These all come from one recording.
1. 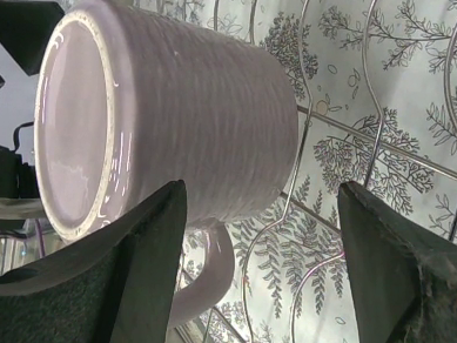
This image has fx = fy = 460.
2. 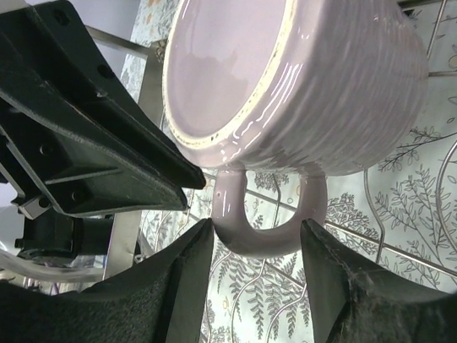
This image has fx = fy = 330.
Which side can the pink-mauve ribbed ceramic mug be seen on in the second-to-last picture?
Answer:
left
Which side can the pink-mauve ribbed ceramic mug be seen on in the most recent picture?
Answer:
right
